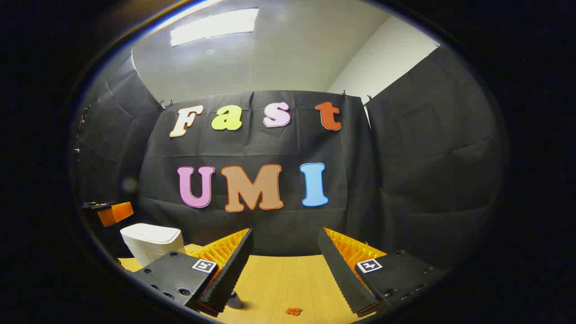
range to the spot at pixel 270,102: 1.060 m.
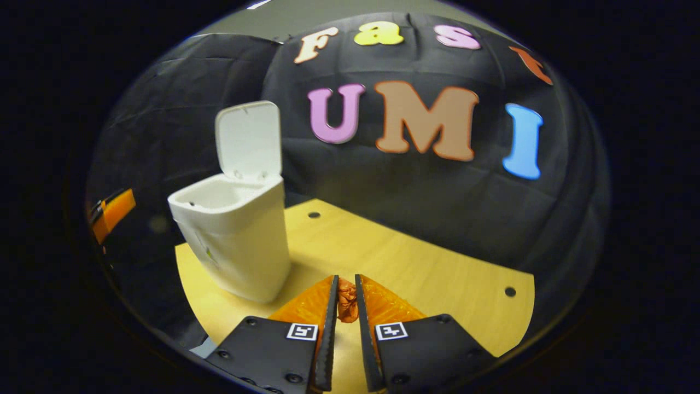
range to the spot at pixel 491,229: 0.532 m.
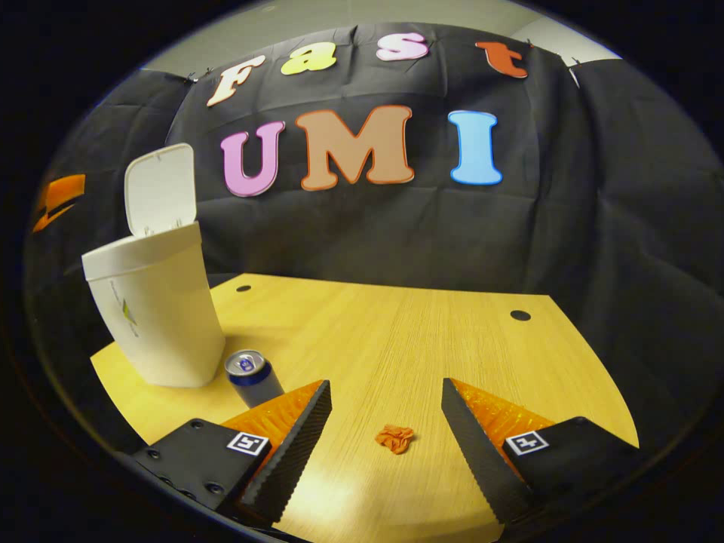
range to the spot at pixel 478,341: 0.428 m.
